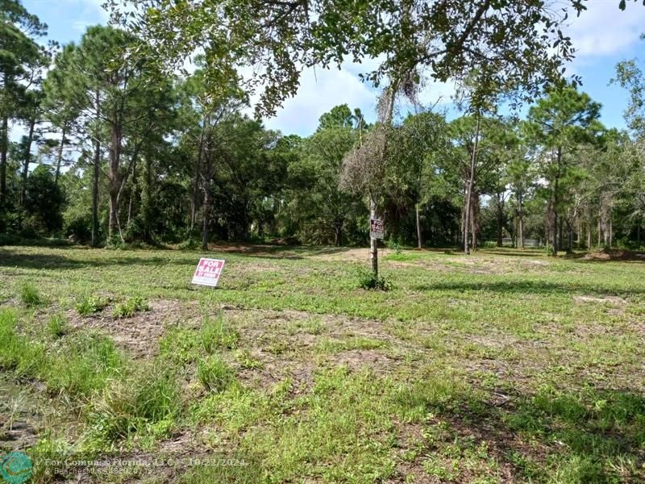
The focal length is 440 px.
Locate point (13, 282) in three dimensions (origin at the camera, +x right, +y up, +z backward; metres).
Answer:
(-5.76, -0.76, -8.15)

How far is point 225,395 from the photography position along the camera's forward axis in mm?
3459

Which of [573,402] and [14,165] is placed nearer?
[573,402]

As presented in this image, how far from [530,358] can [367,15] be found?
148 inches

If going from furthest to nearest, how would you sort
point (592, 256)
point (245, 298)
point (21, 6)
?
point (592, 256) → point (21, 6) → point (245, 298)

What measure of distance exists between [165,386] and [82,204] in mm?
30347

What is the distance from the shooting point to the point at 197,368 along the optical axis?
4043 millimetres

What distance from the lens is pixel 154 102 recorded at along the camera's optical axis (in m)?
22.1

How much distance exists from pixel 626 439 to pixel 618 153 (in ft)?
81.6

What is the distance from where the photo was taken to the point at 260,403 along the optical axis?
3.29 m

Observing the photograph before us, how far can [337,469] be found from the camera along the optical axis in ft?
8.17

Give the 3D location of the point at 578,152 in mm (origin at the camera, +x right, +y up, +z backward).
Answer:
(14641, 5142, -25031)

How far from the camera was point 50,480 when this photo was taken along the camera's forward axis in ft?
7.82

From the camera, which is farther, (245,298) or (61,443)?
(245,298)

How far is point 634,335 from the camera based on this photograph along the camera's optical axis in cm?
586

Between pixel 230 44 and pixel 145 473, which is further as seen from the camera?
pixel 230 44

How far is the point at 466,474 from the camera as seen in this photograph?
2.47 meters

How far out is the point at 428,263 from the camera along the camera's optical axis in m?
18.0

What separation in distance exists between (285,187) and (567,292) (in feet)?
78.3

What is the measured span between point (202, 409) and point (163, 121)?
22.5 metres

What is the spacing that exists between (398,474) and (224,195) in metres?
31.3

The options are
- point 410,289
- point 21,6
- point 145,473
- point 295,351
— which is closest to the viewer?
point 145,473

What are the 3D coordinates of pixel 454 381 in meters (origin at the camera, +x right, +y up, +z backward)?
(1.15, -1.22, -3.83)
